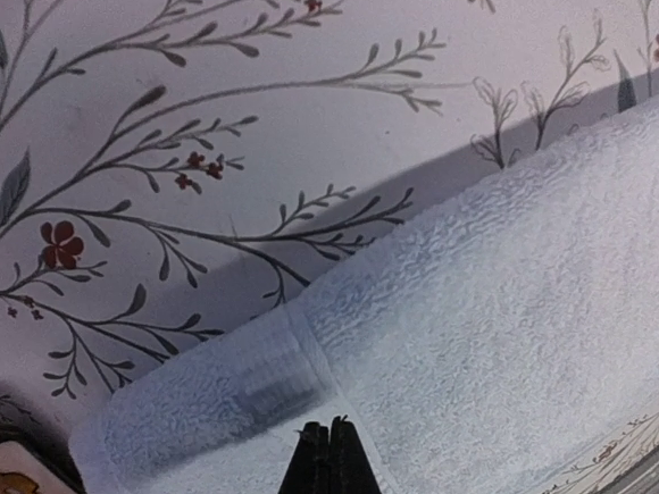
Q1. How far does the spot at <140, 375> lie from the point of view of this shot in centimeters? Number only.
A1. 11.2

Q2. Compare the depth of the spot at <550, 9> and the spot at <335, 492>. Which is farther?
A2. spot at <550, 9>

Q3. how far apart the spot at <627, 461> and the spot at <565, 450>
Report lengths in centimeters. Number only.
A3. 13.7

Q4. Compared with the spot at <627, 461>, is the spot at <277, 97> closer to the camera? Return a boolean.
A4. True

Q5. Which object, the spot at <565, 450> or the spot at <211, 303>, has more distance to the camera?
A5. spot at <565, 450>

